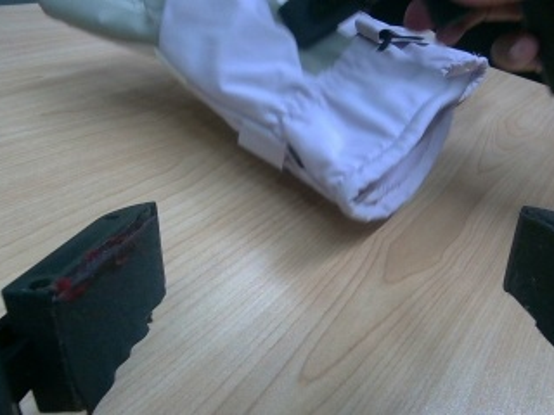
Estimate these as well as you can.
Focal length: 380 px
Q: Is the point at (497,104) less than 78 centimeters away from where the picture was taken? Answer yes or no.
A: yes
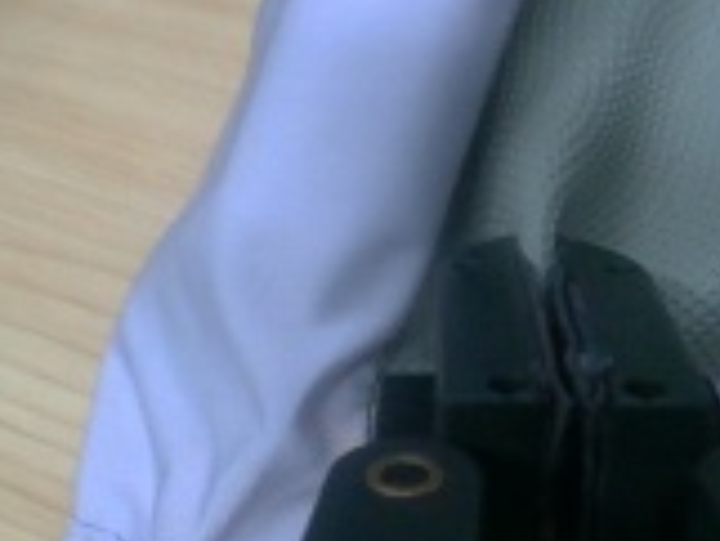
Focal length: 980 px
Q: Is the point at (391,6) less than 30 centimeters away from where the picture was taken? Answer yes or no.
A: yes
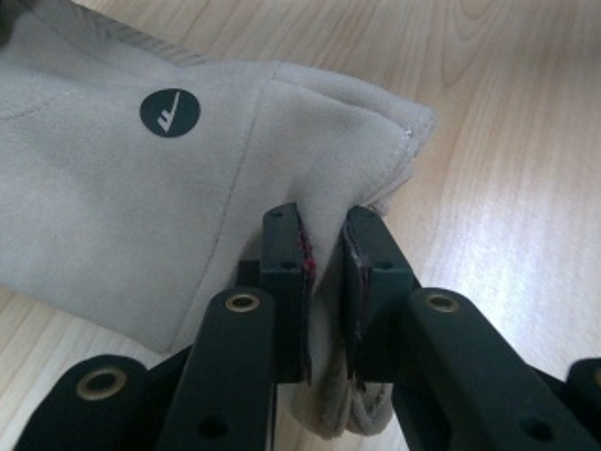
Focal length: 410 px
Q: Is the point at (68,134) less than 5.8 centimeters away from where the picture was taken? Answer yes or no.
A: no
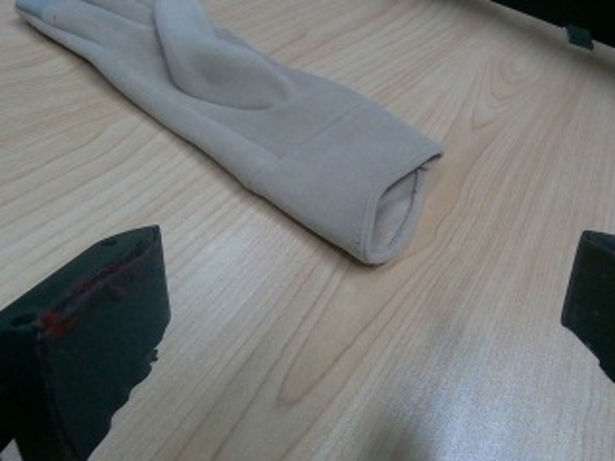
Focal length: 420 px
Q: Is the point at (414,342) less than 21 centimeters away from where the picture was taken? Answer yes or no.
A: yes
